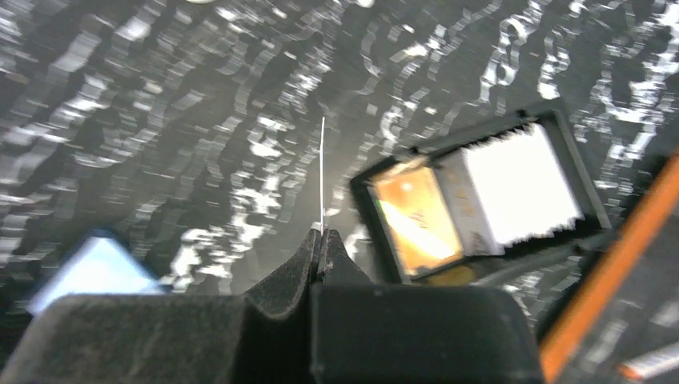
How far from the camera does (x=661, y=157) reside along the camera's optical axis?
0.341 m

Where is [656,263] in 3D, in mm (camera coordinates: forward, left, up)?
(324, -299, -64)

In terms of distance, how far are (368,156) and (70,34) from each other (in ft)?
1.142

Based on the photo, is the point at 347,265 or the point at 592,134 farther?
the point at 592,134

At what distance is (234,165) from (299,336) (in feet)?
1.045

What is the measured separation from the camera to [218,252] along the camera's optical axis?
345mm

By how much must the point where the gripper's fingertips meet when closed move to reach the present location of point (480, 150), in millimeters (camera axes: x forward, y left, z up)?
(141, -125, 56)

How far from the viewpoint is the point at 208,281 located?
34.2cm

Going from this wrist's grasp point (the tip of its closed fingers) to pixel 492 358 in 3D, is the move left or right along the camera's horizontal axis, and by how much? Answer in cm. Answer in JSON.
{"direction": "right", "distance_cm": 2.1}

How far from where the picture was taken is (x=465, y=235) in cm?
32.5

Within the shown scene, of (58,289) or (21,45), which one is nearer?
(58,289)

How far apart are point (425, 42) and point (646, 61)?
0.737 feet

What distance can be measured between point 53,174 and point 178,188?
0.135m

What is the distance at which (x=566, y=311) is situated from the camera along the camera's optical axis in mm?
329

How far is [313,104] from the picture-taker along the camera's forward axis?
1.167 ft

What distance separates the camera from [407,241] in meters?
0.337

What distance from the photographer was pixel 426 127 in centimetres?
35.0

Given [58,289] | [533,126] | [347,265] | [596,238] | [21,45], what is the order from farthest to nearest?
[21,45] > [58,289] > [533,126] > [596,238] > [347,265]

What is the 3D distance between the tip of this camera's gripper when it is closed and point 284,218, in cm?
20.2

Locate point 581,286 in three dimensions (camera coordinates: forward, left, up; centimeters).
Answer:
(33.1, -23.3, -8.7)

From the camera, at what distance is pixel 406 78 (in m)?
0.355

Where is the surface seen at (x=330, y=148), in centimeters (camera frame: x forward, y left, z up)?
(35.1, 1.0, 4.8)

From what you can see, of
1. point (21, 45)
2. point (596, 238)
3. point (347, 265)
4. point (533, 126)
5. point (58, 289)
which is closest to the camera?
point (347, 265)

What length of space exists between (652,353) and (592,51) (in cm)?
29.6

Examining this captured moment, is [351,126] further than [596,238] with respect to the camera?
Yes

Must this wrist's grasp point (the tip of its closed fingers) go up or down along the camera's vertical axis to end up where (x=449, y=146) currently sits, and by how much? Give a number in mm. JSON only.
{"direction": "up", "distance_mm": 57}

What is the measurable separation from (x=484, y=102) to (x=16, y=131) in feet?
1.604
